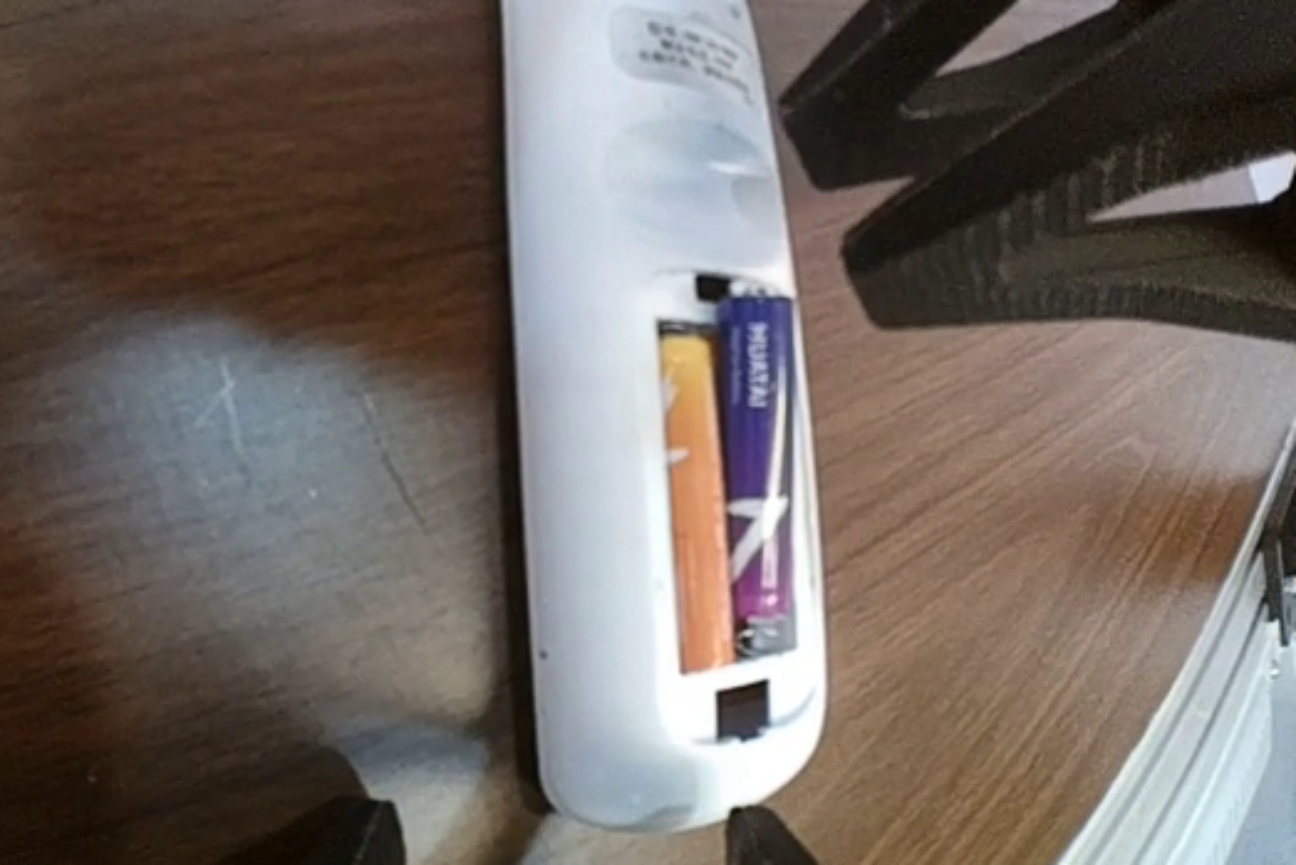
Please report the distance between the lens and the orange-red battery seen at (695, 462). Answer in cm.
10.4 cm

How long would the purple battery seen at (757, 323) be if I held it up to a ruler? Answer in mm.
48 mm

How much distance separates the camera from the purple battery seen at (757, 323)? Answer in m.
0.109 m

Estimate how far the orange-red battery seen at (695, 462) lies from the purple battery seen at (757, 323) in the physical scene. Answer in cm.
2.1 cm

